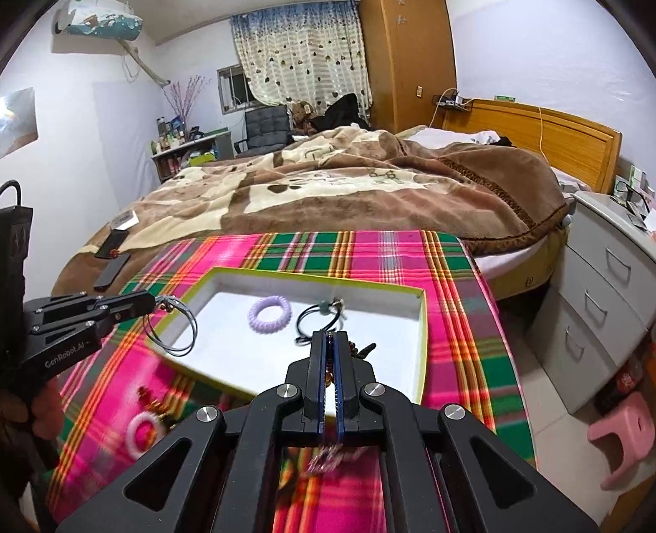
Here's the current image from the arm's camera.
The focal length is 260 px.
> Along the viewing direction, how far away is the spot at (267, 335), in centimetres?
I'd estimate 26.9 cm.
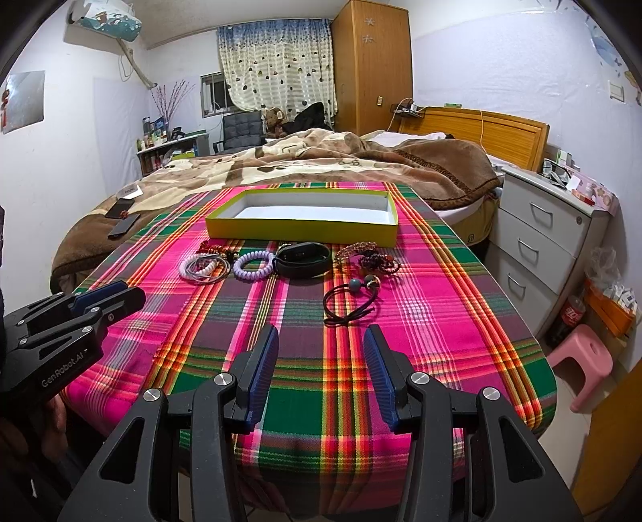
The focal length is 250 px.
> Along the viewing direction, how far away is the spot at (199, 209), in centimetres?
I'd estimate 48.9 cm.
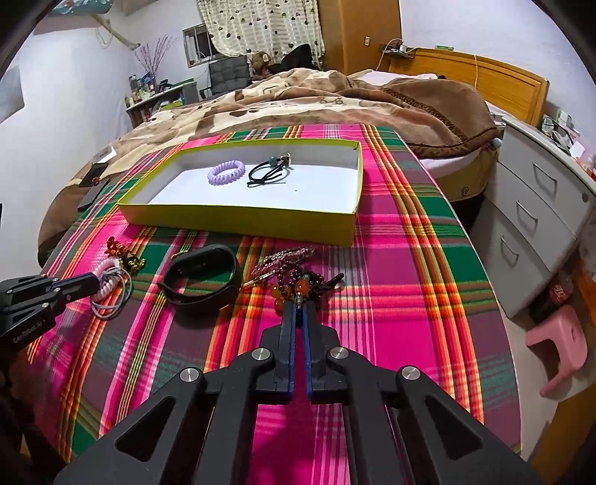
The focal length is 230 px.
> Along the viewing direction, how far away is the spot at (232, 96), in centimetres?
I'd estimate 106.1 cm.
